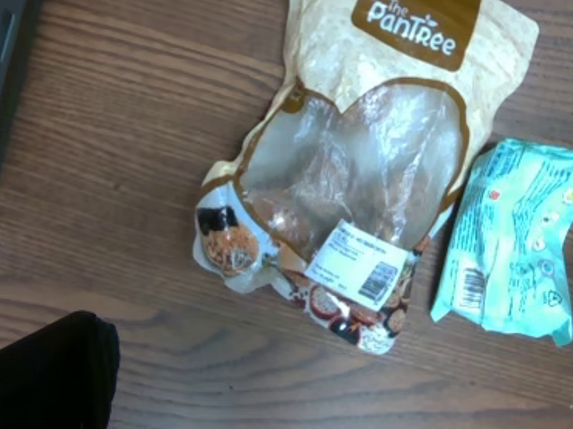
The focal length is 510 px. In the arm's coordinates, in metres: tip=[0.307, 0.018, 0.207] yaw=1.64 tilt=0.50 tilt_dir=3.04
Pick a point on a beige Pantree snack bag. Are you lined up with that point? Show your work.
Beige Pantree snack bag: at (322, 209)
Going straight down, the gripper lands at: (316, 237)
Gap right in the picture ≈ 0.003 m
Gap up in the picture ≈ 0.016 m
Picture right, in the arm's axes = (cos(yaw), sin(yaw)) = (cos(1.64), sin(1.64)) = (-0.069, 0.998)
Picture up, in the arm's axes = (-sin(yaw), cos(yaw)) = (-0.998, -0.069)
Move = gap right × picture right + gap up × picture up = 0.003 × (-0.069, 0.998) + 0.016 × (-0.998, -0.069) = (-0.016, 0.002) m
Goal = tip + move = (0.307, 0.018) + (-0.016, 0.002) = (0.291, 0.020) m
Distance to move = √((-0.016)² + 0.002²) = 0.016 m
Lined up (within 0.02 m)? 0.016 < 0.02, so yes
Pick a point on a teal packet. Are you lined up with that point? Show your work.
Teal packet: at (531, 186)
Going straight down, the gripper lands at: (316, 237)
Gap right in the picture ≈ 0.122 m
Gap up in the picture ≈ 0.030 m
Picture right, in the arm's axes = (cos(yaw), sin(yaw)) = (cos(1.64), sin(1.64)) = (-0.069, 0.998)
Picture up, in the arm's axes = (-sin(yaw), cos(yaw)) = (-0.998, -0.069)
Move = gap right × picture right + gap up × picture up = 0.122 × (-0.069, 0.998) + 0.030 × (-0.998, -0.069) = (-0.038, 0.120) m
Goal = tip + move = (0.307, 0.018) + (-0.038, 0.120) = (0.269, 0.138) m
Distance to move = √((-0.038)² + 0.120²) = 0.126 m
Lined up (within 0.02 m)? 0.126 ≥ 0.02, so no
